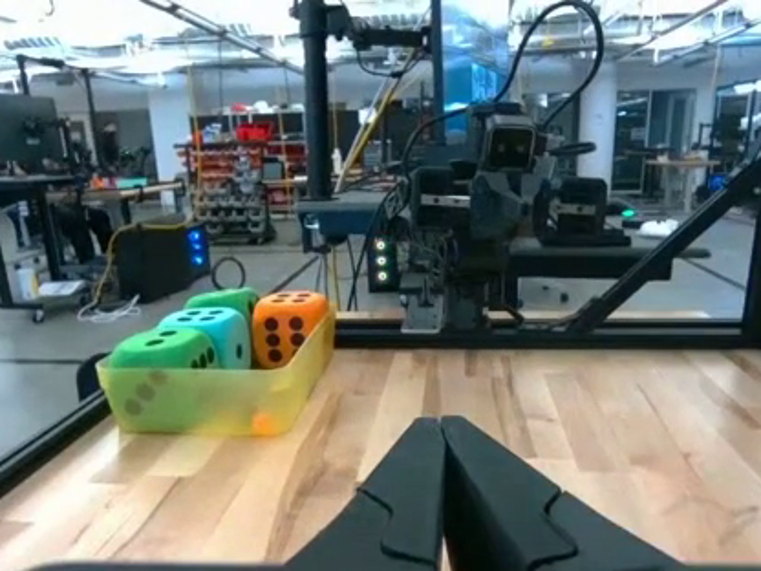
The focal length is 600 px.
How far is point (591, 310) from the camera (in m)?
0.738
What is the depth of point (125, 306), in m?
4.377
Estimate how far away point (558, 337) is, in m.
0.744
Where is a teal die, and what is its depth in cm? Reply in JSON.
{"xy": [218, 321], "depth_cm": 62.0}
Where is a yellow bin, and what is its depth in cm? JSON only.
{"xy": [182, 401], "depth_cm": 53.8}
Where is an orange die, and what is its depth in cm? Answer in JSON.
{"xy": [291, 312], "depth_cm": 68.9}
